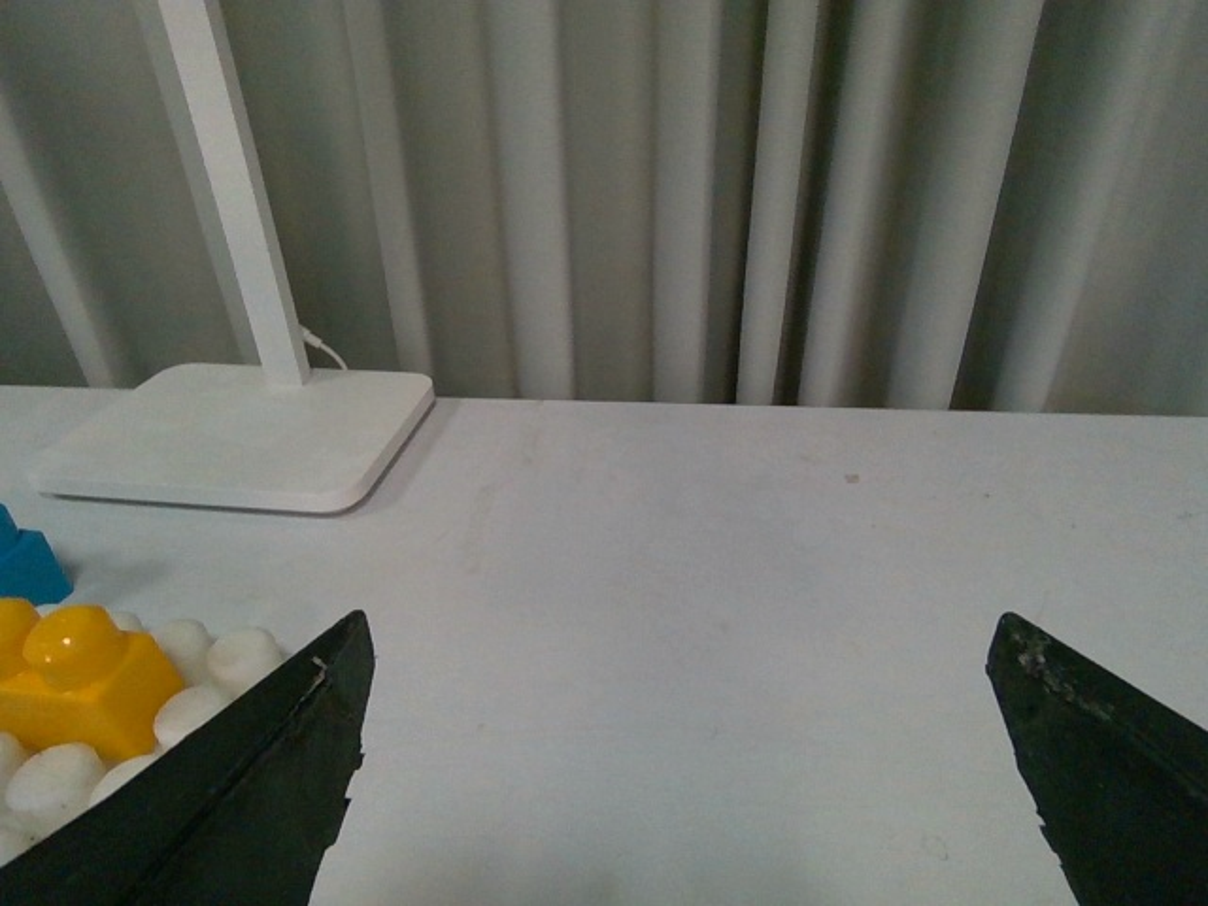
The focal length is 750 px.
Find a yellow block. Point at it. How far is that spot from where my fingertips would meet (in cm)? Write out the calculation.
Where the fingertips would meet: pixel (663, 630), depth ≈ 10.0 cm
Yellow block: pixel (82, 680), depth ≈ 24.3 cm
Forward = object depth - fingertip depth = 24.3 - 10.0 = 14.3 cm
Right of the fingertips ≈ -17.9 cm
Down from the fingertips ≈ 4.9 cm
Total distance = √(forward² + right² + down²) = √(14.3² + (-17.9)² + 4.9²) = 23.4 cm
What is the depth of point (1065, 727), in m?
0.084
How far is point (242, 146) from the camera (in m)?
0.430
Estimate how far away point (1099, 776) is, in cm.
8.0
